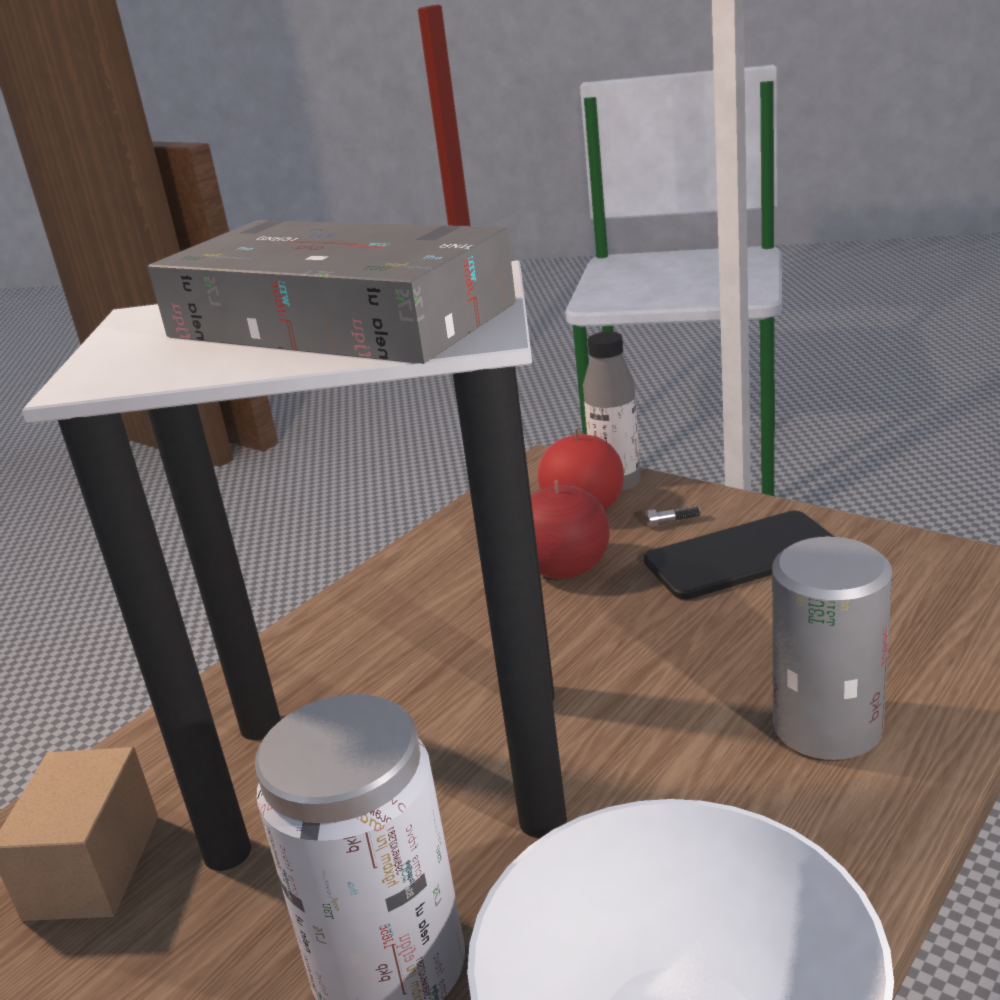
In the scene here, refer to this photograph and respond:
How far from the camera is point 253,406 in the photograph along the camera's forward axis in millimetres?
2944

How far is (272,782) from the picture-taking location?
0.488m

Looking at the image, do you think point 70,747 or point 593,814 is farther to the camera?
point 70,747

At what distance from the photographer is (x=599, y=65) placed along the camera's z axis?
3.939m

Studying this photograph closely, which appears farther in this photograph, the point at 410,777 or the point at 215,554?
the point at 215,554

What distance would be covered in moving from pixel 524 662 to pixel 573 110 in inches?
148.19

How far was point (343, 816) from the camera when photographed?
480 mm

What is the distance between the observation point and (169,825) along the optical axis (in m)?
0.690

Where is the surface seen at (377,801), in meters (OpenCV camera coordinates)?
(-0.053, 0.131, 0.483)

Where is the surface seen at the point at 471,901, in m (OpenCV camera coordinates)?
(-0.016, 0.219, 0.609)

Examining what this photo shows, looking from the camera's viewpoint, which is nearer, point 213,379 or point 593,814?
point 213,379

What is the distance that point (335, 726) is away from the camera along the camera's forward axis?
51.7 centimetres

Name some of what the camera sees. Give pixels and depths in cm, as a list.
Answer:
- can [830,646]: 62.8 cm

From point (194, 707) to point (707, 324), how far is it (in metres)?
3.047

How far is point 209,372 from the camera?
526 millimetres

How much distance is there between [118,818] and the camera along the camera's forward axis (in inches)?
25.32

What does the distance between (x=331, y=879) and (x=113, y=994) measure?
180 mm

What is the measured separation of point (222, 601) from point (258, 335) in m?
0.219
